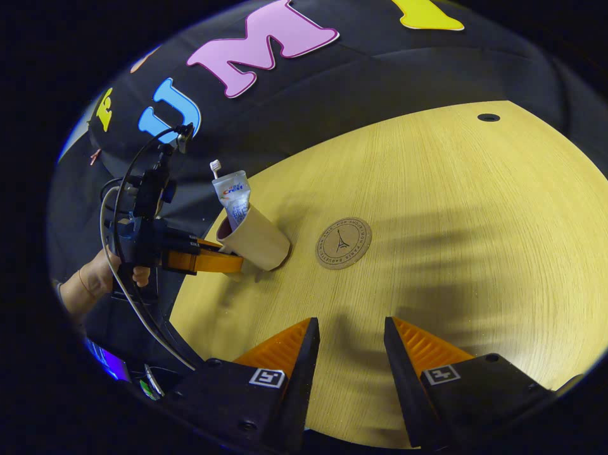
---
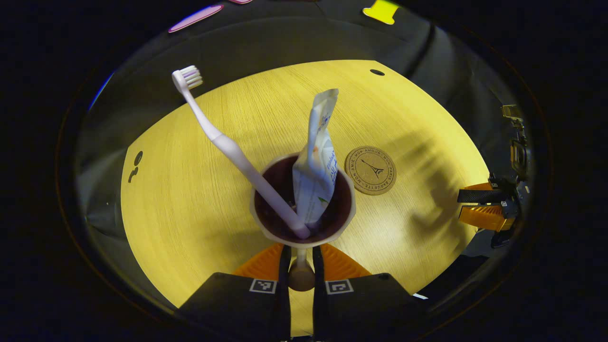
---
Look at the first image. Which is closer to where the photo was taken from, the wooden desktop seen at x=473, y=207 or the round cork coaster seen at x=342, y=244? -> the wooden desktop
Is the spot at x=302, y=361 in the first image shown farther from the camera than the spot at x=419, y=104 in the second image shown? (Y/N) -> N
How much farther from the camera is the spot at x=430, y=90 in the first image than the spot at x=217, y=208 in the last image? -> 11.1cm
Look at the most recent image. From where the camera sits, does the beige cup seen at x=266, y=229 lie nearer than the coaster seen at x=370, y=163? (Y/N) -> Y
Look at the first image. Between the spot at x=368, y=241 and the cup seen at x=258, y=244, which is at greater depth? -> the cup seen at x=258, y=244
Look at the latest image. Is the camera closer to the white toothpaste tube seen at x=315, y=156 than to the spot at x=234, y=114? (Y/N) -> Y
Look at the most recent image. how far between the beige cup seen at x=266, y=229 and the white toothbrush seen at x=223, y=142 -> 7.3cm
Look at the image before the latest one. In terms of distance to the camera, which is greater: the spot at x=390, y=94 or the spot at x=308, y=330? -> the spot at x=390, y=94
